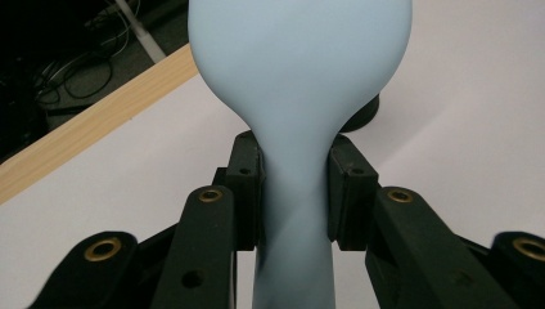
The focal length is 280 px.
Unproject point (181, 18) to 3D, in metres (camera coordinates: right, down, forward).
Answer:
(-0.523, -0.785, 1.599)

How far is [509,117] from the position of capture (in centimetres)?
26.4

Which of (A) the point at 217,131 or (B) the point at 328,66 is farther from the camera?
(A) the point at 217,131

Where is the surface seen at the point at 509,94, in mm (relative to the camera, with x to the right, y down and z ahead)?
(237, -60, 276)

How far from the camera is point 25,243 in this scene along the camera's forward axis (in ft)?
0.97

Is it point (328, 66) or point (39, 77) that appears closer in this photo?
point (328, 66)

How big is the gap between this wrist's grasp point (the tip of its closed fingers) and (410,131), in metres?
0.21

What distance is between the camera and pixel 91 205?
0.30m

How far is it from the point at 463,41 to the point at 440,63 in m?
0.04

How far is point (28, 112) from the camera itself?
50.12 inches

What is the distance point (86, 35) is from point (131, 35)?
285 millimetres

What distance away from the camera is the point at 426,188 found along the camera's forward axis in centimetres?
24.7

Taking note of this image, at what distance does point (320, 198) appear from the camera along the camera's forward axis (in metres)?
0.09

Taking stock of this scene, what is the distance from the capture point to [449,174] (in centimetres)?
24.9

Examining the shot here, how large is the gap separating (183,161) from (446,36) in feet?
1.11

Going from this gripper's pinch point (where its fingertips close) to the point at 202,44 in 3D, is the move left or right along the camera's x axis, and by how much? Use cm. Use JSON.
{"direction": "left", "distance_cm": 3.0}

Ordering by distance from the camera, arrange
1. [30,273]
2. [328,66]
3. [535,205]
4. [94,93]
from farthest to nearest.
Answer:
[94,93], [30,273], [535,205], [328,66]

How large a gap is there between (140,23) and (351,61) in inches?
67.70

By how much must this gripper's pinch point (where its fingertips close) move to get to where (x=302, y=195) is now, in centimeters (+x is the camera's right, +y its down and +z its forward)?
(0.0, 1.1, -2.0)

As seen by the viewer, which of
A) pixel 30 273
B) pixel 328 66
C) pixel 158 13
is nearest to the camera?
pixel 328 66

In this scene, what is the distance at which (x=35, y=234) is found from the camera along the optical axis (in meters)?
0.30

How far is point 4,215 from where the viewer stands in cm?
31.8

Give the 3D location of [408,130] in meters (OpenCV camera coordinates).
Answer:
(0.135, -0.024, 0.277)

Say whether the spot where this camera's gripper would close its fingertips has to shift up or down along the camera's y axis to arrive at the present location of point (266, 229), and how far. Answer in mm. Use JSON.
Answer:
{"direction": "down", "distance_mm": 23}

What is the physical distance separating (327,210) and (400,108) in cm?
23.7

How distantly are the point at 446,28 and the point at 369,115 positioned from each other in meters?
0.16

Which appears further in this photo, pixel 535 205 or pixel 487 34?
pixel 487 34
